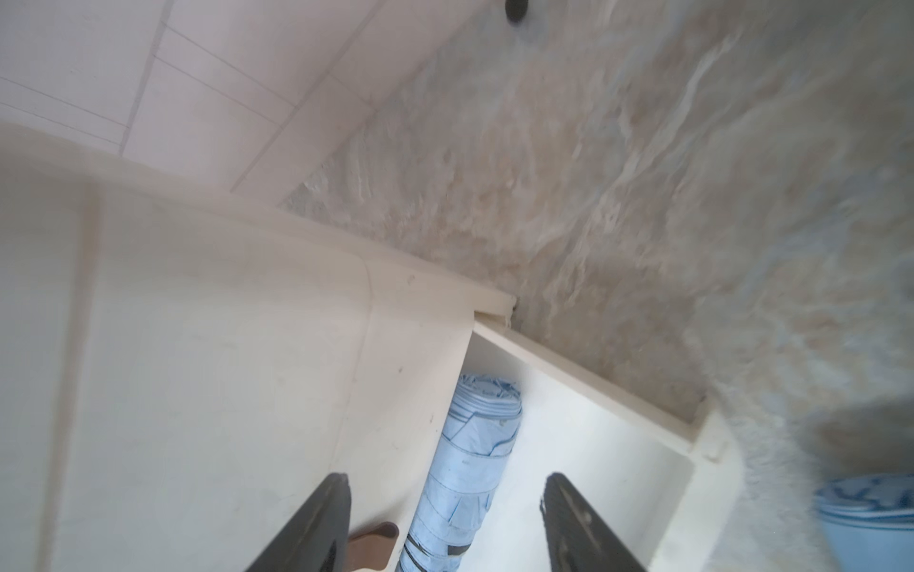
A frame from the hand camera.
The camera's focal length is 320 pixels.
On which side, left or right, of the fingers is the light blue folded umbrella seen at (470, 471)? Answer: right
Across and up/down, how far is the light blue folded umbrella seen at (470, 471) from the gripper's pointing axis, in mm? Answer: right 16; down 94
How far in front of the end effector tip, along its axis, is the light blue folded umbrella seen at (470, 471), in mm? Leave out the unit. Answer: 76
